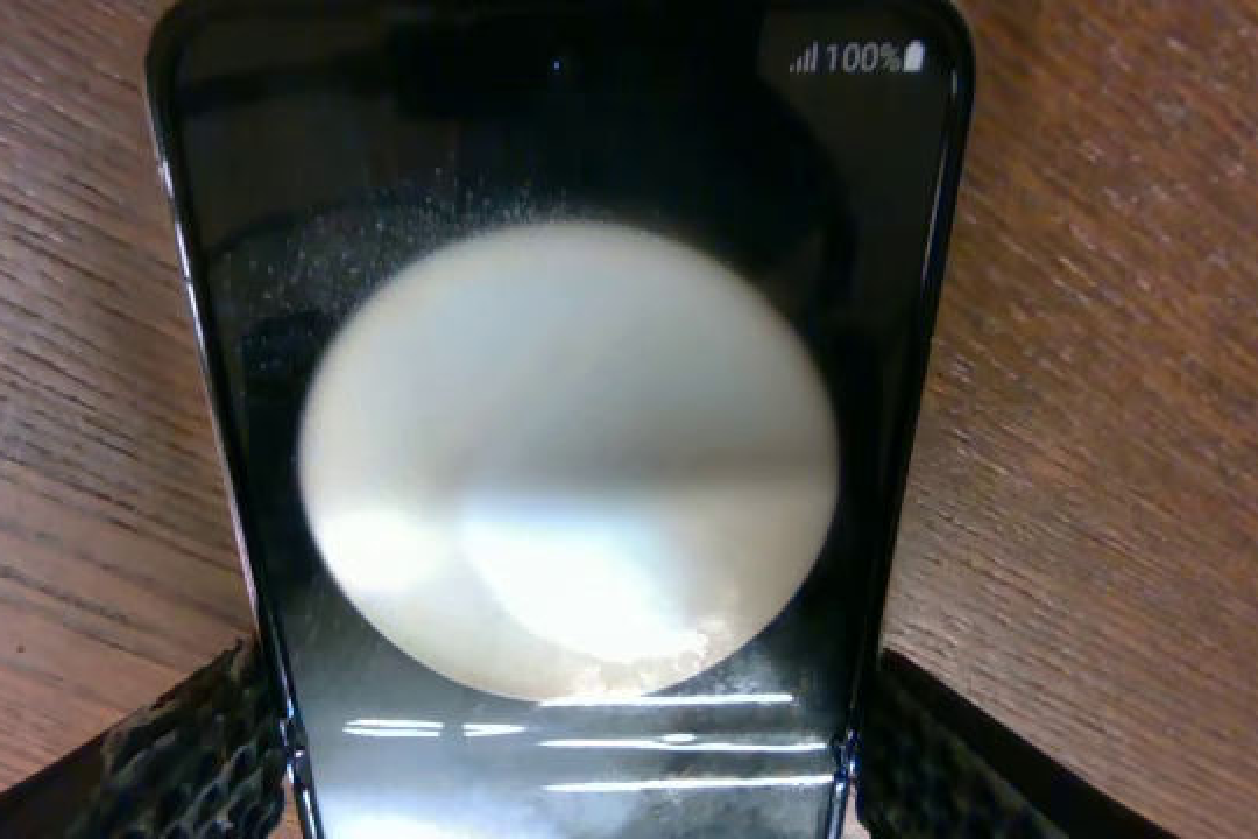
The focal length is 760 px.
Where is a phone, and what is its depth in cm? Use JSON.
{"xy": [380, 129], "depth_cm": 6.8}
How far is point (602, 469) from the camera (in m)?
0.076
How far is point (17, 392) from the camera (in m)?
0.086
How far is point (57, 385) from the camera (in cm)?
8.6
